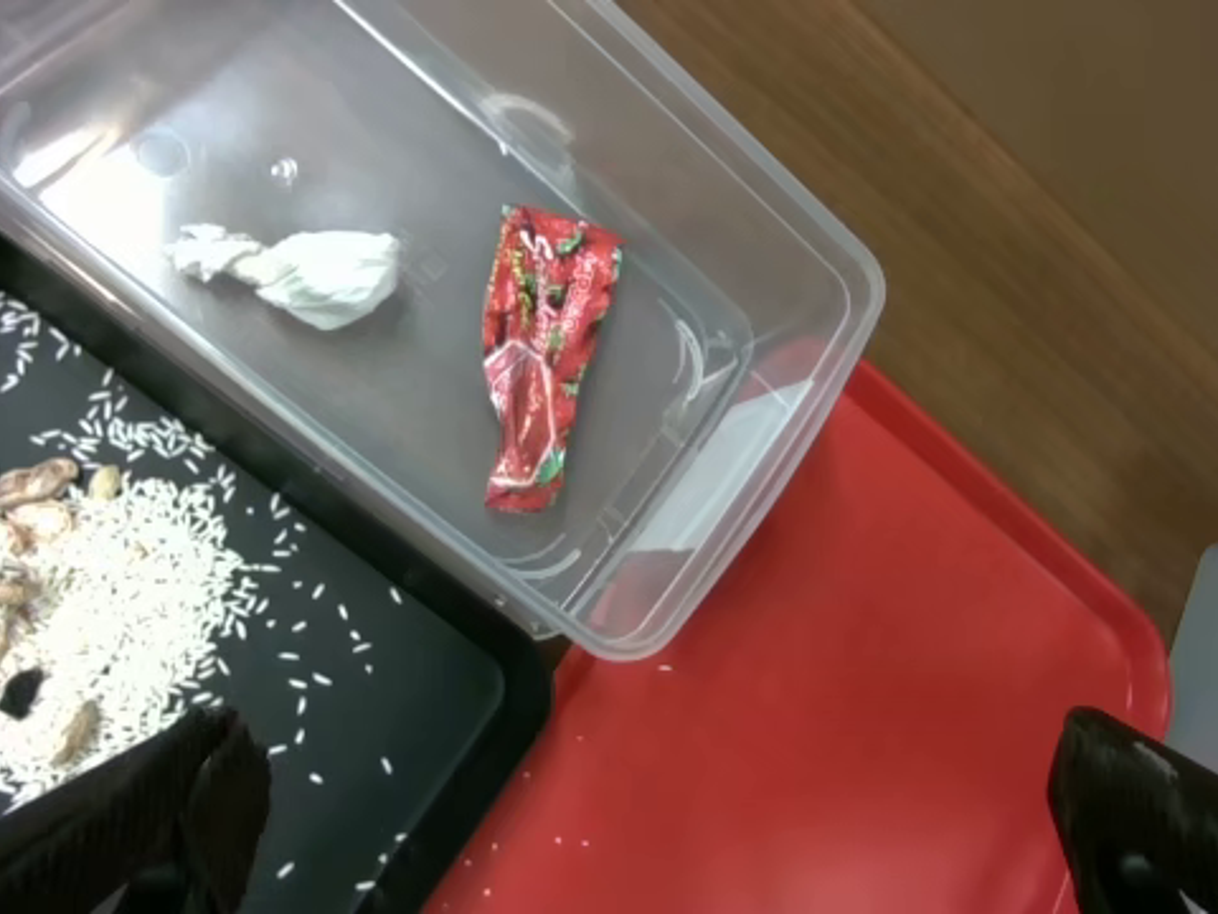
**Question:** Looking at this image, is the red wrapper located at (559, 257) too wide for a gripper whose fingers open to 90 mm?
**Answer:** No.

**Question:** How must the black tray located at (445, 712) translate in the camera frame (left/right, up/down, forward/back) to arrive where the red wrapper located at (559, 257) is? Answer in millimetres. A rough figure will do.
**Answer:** 39 to the right, then 187 up, then 45 forward

